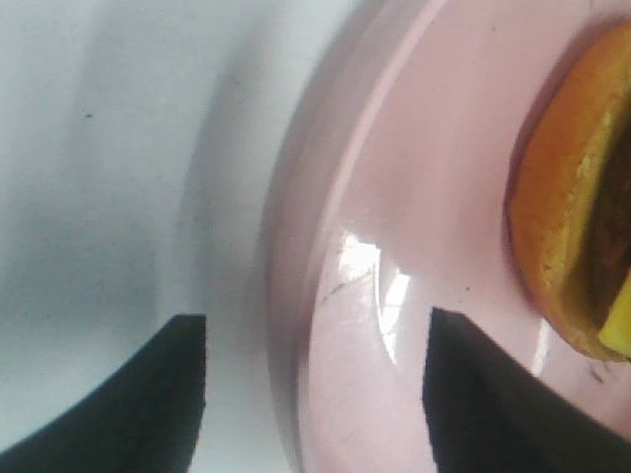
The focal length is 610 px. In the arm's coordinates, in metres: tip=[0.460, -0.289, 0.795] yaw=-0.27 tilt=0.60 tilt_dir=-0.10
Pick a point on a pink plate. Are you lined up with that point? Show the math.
Pink plate: at (415, 172)
Spot straight below the gripper: (236, 298)
Offset right in the image ≈ 0.053 m
Offset up in the image ≈ 0.025 m
Image right, in the arm's axes = (cos(yaw), sin(yaw)) = (cos(-0.27), sin(-0.27)) = (0.964, -0.267)
Image up, in the arm's axes = (-sin(yaw), cos(yaw)) = (0.267, 0.964)
Move = offset right · image right + offset up · image up = 0.053 · (0.964, -0.267) + 0.025 · (0.267, 0.964) = (0.058, 0.010) m
Target = tip + move = (0.460, -0.289) + (0.058, 0.010) = (0.518, -0.279) m
Length of the move = √(0.058² + 0.010²) = 0.059 m
Lined up (within 0.02 m)? 0.059 ≥ 0.02, so no
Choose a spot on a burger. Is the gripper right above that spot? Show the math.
Burger: at (611, 209)
Spot straight below the gripper: (236, 298)
Offset right in the image ≈ 0.087 m
Offset up in the image ≈ 0.018 m
Image right, in the arm's axes = (cos(yaw), sin(yaw)) = (cos(-0.27), sin(-0.27)) = (0.964, -0.267)
Image up, in the arm's axes = (-sin(yaw), cos(yaw)) = (0.267, 0.964)
Move = offset right · image right + offset up · image up = 0.087 · (0.964, -0.267) + 0.018 · (0.267, 0.964) = (0.089, -0.006) m
Target = tip + move = (0.460, -0.289) + (0.089, -0.006) = (0.549, -0.295) m
Length of the move = √(0.089² + (-0.006)²) = 0.089 m
Lined up (within 0.02 m)? 0.089 ≥ 0.02, so no
